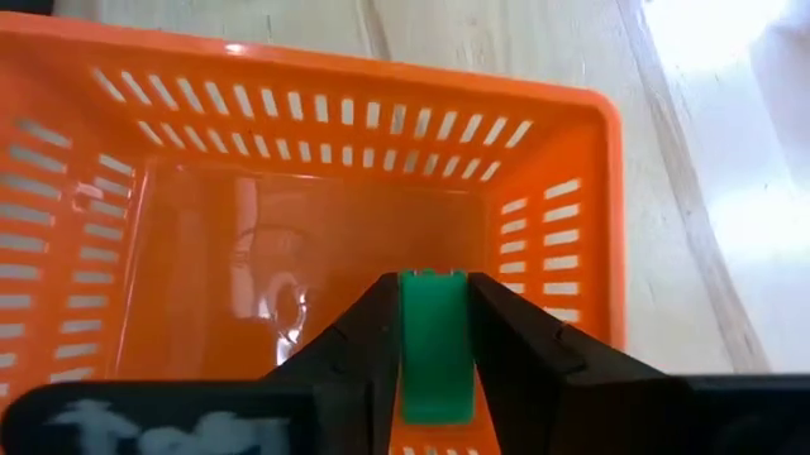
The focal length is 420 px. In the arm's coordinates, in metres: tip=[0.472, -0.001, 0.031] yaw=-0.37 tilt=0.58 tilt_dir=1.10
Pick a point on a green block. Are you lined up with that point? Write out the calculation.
Green block: at (437, 387)
Going straight down, the gripper lands at: (443, 295)
Gap right in the image ≈ -0.003 m
Gap up in the image ≈ -0.022 m
Image right, in the arm's axes = (cos(yaw), sin(yaw)) = (cos(-0.37), sin(-0.37)) = (0.932, -0.362)
Image up, in the arm's axes = (-sin(yaw), cos(yaw)) = (0.362, 0.932)
Move = gap right × image right + gap up × image up = -0.003 × (0.932, -0.362) + (-0.022) × (0.362, 0.932) = (-0.011, -0.019) m
New position = tip + move = (0.472, -0.001) + (-0.011, -0.019) = (0.461, -0.020) m
Length of the move = √((-0.011)² + (-0.019)²) = 0.022 m
Lined up (within 0.02 m)? 0.022 ≥ 0.02, so no
